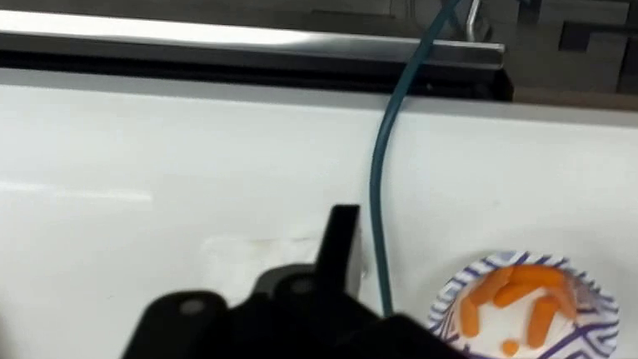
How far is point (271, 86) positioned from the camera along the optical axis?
1.573 feet

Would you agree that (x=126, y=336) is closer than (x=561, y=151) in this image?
No

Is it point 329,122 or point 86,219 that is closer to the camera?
point 329,122

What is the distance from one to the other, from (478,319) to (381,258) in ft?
0.331

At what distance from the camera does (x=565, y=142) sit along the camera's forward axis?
42.5 cm

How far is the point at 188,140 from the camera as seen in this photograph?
1.533 ft

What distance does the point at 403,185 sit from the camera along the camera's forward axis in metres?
0.455

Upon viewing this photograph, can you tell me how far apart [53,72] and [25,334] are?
0.233 meters

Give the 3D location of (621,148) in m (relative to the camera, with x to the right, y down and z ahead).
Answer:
(0.221, -0.022, 0.422)

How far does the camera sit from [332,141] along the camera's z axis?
0.450 m

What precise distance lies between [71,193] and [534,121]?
354mm

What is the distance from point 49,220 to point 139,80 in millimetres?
133

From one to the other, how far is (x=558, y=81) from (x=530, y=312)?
0.658 ft

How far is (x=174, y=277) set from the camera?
52.3 cm

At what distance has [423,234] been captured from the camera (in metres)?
0.472

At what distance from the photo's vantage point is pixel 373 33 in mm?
477

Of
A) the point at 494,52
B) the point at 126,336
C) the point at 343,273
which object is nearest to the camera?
the point at 343,273

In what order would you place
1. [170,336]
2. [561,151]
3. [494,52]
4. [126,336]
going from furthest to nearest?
[126,336] > [494,52] > [561,151] > [170,336]

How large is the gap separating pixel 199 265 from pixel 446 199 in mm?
207

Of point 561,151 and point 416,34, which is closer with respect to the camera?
point 561,151

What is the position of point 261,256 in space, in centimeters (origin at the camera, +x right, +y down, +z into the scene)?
(-4.4, 6.2, 50.0)

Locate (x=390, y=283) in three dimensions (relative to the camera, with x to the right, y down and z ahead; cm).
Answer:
(5.8, 8.4, 49.2)

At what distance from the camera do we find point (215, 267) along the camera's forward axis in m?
0.512
